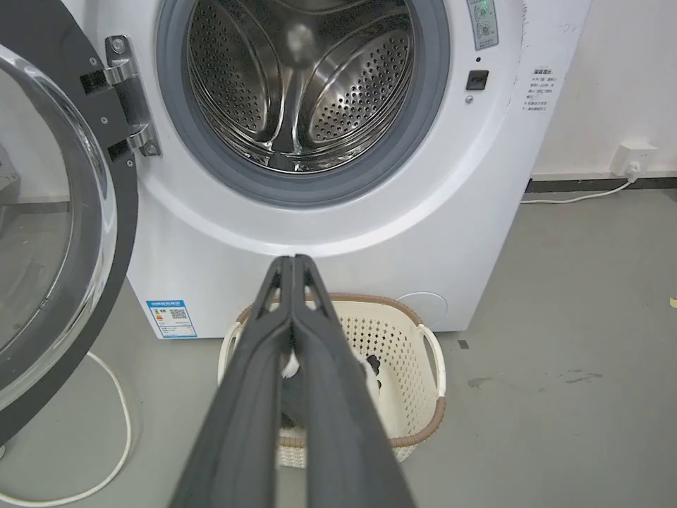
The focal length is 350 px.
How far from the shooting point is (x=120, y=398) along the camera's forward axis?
58.2 cm

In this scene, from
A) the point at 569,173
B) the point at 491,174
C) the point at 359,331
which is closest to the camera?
the point at 491,174

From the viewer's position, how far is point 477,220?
1.699ft

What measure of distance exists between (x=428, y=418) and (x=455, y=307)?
236 millimetres

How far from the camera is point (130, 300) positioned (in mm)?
765

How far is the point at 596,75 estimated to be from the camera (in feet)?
3.046

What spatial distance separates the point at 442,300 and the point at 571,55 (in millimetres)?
393

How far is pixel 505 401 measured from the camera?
61.8cm

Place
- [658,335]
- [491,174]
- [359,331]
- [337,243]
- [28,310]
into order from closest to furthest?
[28,310] < [491,174] < [337,243] < [359,331] < [658,335]

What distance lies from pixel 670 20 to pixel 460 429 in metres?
1.095

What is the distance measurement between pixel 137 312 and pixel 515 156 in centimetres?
77.7

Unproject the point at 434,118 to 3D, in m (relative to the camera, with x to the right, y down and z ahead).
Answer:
(0.119, -0.170, 0.442)

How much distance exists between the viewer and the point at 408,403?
54.6 cm

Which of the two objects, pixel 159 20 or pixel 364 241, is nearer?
pixel 159 20

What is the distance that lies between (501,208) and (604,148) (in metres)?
0.832

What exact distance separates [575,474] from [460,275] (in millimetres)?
333

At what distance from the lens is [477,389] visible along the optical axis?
636mm

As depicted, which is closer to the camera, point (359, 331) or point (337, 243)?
point (337, 243)

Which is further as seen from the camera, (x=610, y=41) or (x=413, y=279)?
(x=610, y=41)

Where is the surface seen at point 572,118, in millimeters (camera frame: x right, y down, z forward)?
(650, -379, 998)

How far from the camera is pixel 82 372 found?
0.616m

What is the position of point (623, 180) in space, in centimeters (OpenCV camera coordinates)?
(88.2, -22.9, 112.3)

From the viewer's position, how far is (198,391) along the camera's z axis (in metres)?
0.600
